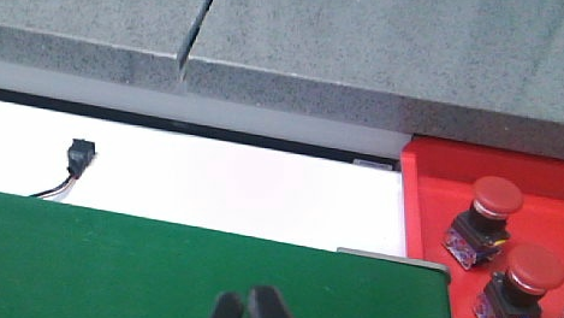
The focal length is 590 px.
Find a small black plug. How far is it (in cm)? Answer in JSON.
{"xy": [81, 153], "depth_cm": 54.5}
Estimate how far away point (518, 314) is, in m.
0.422
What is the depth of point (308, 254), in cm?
40.6
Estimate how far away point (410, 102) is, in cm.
51.5
